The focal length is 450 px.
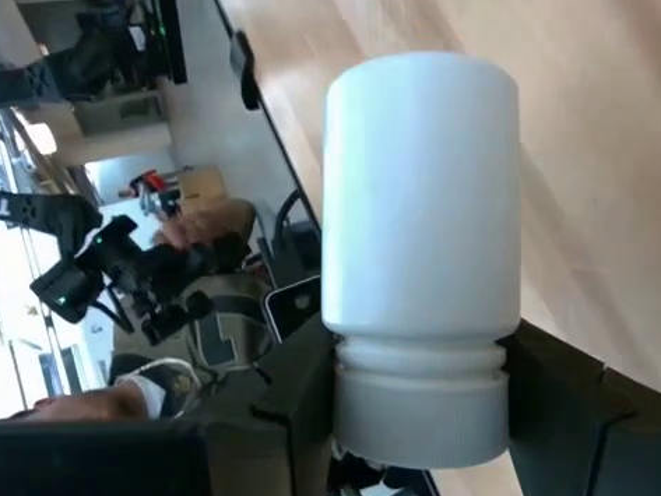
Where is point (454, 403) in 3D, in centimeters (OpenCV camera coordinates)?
(2.2, 2.8, 7.8)

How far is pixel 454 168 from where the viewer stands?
8.1 cm

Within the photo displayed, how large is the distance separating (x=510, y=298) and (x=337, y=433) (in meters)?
0.04

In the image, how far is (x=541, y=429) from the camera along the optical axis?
75mm

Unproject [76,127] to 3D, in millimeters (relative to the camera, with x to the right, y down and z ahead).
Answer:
(-2428, -1151, 4522)

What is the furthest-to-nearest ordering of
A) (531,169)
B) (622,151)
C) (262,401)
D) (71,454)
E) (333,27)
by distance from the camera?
(333,27) > (531,169) > (622,151) > (262,401) > (71,454)

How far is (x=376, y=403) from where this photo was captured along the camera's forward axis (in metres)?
0.08

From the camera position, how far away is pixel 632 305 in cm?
10.1

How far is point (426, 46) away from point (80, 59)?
1.829 feet

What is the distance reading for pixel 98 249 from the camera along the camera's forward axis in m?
0.62

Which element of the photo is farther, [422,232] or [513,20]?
[513,20]

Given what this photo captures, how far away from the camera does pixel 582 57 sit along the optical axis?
94 mm

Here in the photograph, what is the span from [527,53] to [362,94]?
2.01 inches

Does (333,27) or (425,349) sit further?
(333,27)

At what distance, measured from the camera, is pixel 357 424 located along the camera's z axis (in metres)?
0.08

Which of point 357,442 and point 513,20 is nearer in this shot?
point 357,442

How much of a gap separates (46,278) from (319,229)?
476 mm

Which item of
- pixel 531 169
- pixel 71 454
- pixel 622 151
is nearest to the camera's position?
pixel 71 454

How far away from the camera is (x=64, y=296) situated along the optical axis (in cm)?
61.4

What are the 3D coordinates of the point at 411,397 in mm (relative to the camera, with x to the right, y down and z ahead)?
(14, 27, 79)

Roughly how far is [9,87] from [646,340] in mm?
692

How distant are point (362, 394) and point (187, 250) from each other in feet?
1.85

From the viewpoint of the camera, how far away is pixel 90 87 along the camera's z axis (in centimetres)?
57.9
